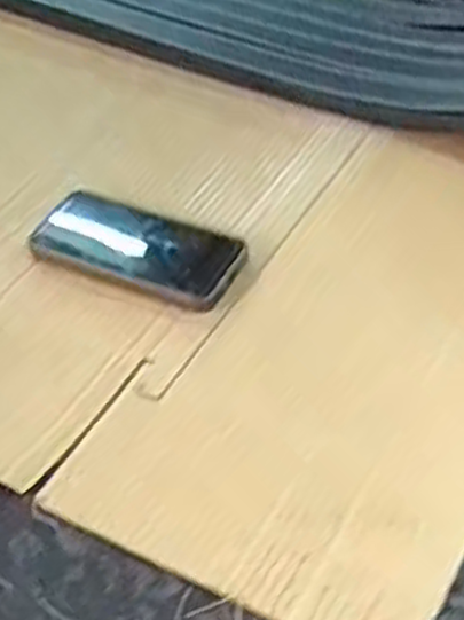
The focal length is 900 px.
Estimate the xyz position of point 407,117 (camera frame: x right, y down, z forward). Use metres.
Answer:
(0.164, -0.175, 0.866)

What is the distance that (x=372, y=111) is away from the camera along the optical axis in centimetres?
88.2

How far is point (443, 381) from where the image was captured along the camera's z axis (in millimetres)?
646

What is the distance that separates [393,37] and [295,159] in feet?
0.77

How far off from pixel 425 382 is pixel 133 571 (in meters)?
0.25

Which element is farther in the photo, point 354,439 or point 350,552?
point 354,439

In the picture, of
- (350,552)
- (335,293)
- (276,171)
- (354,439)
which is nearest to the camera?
(350,552)

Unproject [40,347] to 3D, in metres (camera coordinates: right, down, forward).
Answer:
(-0.140, 0.030, 0.669)

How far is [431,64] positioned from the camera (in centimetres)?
92.2

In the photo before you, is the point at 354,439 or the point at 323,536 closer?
the point at 323,536

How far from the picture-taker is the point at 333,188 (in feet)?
2.58

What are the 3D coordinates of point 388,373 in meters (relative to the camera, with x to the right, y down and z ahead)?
(0.115, 0.047, 0.653)

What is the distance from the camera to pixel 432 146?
827mm

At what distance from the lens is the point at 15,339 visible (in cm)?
67.4

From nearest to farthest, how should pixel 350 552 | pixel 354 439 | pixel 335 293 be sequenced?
pixel 350 552 < pixel 354 439 < pixel 335 293

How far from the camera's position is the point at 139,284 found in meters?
0.71

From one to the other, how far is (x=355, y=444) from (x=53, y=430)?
8.09 inches

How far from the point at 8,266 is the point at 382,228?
0.30 meters

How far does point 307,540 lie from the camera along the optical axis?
547mm

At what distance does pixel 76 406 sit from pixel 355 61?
0.50 metres

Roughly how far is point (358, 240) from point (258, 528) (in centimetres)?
28.3

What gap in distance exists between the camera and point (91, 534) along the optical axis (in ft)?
1.82
